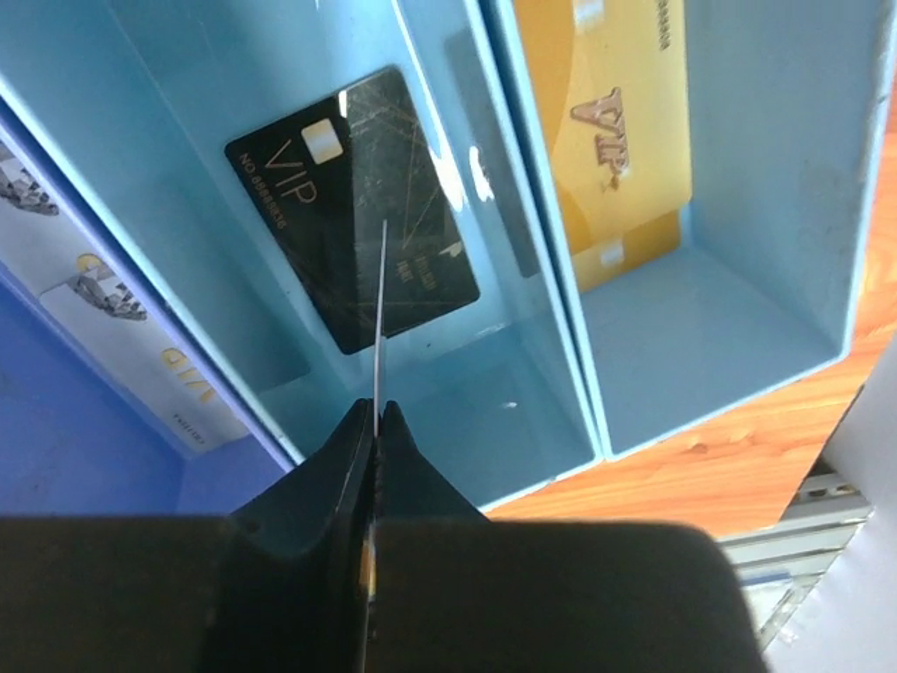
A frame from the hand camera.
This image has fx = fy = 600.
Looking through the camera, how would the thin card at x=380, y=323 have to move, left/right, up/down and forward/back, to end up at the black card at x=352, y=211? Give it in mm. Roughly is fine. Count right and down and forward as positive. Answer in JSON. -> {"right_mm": -8, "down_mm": -34, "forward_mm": -24}
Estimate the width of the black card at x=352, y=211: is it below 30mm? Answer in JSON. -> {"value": false}
